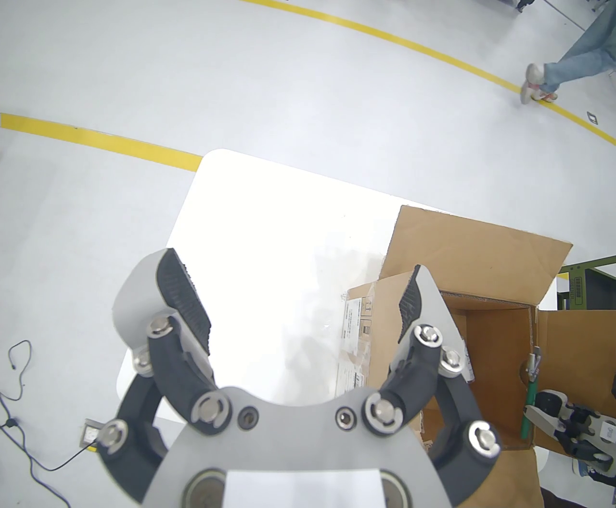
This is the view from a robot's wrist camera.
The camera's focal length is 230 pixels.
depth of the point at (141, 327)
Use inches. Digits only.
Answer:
3.2
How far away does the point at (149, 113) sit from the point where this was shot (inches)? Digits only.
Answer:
50.5
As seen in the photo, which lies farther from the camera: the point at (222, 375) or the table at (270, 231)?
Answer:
table at (270, 231)
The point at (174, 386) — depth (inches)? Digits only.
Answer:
2.7
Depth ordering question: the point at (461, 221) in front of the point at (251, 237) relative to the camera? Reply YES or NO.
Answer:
YES
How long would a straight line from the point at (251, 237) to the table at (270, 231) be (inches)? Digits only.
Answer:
1.7
